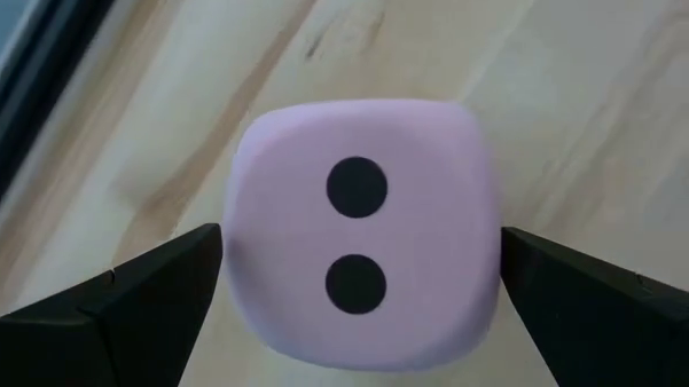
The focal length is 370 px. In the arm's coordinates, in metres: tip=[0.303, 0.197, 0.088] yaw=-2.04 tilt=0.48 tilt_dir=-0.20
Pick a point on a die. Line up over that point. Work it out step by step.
Die: pixel (359, 233)
Spot straight below the gripper: (359, 248)
Gap right in the image ≈ 0.001 m
Gap up in the image ≈ 0.005 m
Image right, in the arm's axes = (cos(yaw), sin(yaw)) = (cos(-2.04), sin(-2.04)) = (-0.452, -0.892)
Image up, in the arm's axes = (-sin(yaw), cos(yaw)) = (0.892, -0.452)
Move = gap right * image right + gap up * image up = 0.001 * (-0.452, -0.892) + 0.005 * (0.892, -0.452) = (0.004, -0.003) m
Target = tip + move = (0.303, 0.197) + (0.004, -0.003) = (0.307, 0.194) m
Length of the move = sqrt(0.004^2 + (-0.003)^2) = 0.005 m
Lined up to begin with (within 0.02 m)? 0.005 < 0.02, so yes
